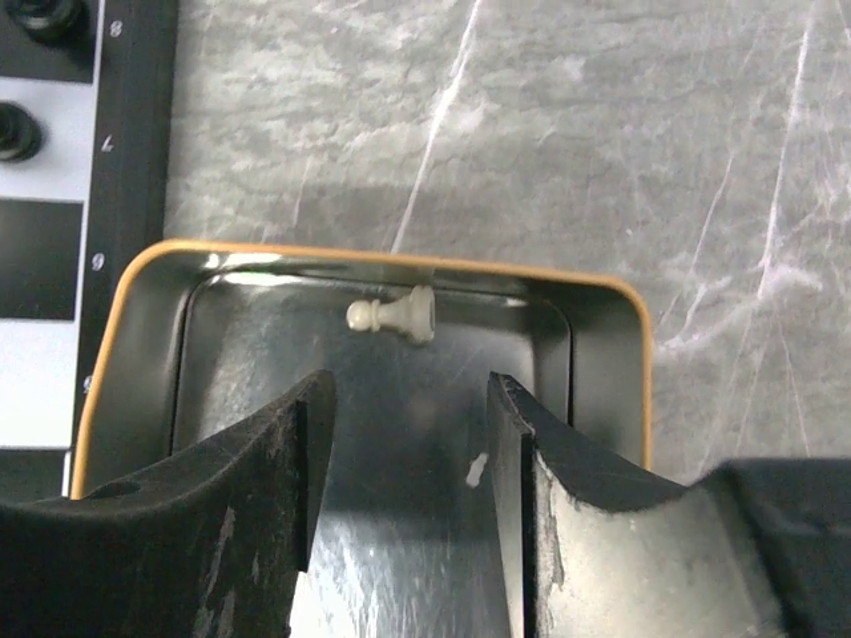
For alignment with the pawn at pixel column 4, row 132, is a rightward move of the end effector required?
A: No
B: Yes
A
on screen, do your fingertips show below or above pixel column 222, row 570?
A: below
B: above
B
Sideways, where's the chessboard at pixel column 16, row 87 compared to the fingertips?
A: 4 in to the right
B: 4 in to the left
B
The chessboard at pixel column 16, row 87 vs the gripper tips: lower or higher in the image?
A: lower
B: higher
B
